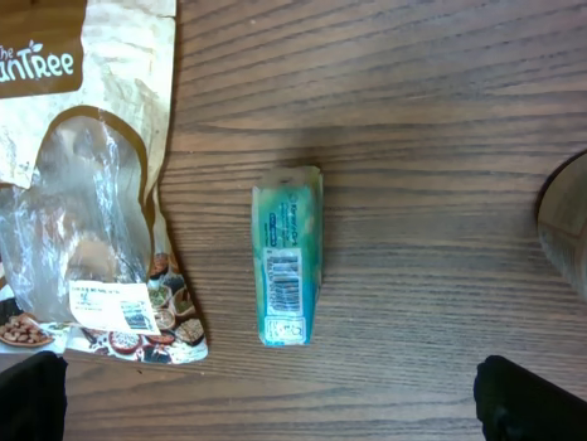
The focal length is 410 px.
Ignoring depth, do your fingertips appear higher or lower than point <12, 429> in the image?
higher
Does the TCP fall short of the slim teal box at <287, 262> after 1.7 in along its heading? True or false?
true
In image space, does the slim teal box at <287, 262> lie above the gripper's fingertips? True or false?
true
